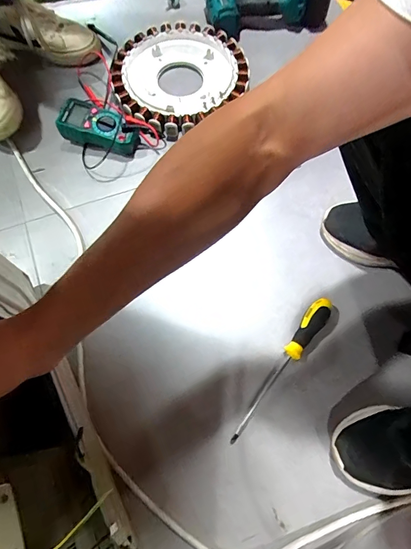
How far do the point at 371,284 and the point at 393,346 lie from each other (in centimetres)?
9.9

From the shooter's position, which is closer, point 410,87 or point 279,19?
point 410,87

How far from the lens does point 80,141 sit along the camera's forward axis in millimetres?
678

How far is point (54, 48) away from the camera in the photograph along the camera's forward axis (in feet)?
2.435

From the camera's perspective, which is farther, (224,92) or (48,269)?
(224,92)

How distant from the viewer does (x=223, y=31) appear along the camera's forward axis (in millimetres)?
748

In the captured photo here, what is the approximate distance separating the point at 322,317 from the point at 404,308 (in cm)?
13.9

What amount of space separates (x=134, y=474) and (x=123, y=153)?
51.7 cm

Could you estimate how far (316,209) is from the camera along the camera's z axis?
2.135 feet

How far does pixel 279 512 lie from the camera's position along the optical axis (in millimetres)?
490

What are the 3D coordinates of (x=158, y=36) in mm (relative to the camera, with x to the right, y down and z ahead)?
(-95, -480, 750)

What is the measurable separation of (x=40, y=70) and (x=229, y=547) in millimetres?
871

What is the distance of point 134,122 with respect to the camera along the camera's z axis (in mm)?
662

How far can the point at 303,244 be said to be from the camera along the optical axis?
2.056 ft

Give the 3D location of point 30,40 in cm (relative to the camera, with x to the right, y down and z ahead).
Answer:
(-33.8, -45.2, 71.8)

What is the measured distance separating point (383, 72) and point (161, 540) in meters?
0.554

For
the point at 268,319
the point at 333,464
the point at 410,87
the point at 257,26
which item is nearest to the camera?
the point at 410,87

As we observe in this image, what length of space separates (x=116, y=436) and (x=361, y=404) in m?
0.351

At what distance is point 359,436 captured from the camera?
0.479m

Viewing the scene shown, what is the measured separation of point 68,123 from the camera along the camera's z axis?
65.9 centimetres

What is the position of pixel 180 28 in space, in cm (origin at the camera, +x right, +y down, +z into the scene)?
(-5.2, -50.2, 75.9)

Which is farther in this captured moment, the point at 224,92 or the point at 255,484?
the point at 224,92

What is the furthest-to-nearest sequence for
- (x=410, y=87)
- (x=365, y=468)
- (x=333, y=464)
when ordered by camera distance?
(x=333, y=464), (x=365, y=468), (x=410, y=87)
